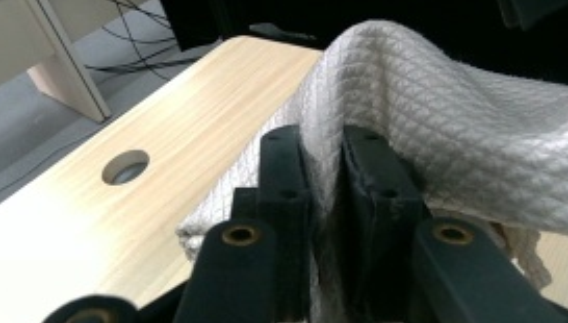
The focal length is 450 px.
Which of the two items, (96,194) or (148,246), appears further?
(96,194)

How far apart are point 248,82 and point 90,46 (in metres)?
2.007

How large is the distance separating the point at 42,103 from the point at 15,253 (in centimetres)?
181.8

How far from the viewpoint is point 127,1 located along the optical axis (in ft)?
4.893

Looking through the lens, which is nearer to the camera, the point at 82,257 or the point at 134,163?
the point at 82,257

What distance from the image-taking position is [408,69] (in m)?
0.094

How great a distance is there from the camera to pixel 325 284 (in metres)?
0.087

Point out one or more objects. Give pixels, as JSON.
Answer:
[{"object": "cloth", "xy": [489, 132]}]

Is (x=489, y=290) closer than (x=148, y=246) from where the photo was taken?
Yes

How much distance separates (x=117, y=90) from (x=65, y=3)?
18.42 inches

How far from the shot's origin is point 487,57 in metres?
1.112

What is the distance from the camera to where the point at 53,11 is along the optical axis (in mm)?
1452

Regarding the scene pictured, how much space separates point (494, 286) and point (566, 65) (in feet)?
3.766

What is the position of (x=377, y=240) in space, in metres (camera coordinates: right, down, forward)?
(0.015, 0.013, 0.074)

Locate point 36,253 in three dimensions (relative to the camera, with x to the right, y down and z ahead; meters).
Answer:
(-0.215, 0.079, 0.395)

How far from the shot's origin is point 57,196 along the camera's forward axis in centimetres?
44.3

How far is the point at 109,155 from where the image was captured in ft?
1.564

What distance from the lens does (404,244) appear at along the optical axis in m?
0.073
